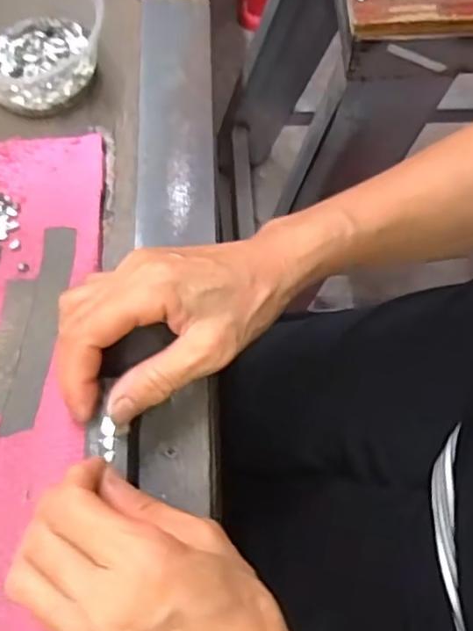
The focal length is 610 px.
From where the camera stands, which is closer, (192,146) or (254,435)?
(192,146)

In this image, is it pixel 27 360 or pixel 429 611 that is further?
pixel 429 611

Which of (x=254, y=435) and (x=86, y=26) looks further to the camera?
(x=254, y=435)

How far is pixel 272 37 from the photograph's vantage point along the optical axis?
2.993ft

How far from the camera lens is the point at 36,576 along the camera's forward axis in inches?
9.96

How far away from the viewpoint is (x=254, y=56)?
904 millimetres

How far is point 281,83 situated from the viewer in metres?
0.906

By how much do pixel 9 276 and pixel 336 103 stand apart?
1.189 feet

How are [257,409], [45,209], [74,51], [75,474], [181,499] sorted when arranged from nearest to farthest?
[75,474] → [181,499] → [45,209] → [74,51] → [257,409]

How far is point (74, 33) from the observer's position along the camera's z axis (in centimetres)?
41.9

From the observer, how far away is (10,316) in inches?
13.89

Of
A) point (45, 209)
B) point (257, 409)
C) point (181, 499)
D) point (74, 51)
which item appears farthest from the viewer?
point (257, 409)

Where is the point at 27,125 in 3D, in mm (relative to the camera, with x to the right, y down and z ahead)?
(-140, -128, 415)

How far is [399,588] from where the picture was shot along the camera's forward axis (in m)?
0.441

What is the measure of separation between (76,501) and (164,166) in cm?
21.9

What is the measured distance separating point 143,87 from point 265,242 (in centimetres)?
16.1

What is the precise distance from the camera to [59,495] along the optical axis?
259mm

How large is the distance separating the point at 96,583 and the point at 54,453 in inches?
4.04

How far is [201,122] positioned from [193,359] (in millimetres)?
184

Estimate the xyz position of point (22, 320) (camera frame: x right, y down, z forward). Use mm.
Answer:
(-122, 3, 352)

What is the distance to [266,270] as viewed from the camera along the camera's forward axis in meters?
0.314

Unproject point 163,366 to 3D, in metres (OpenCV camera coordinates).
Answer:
(-0.035, 0.024, 0.294)

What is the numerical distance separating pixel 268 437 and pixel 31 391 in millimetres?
215
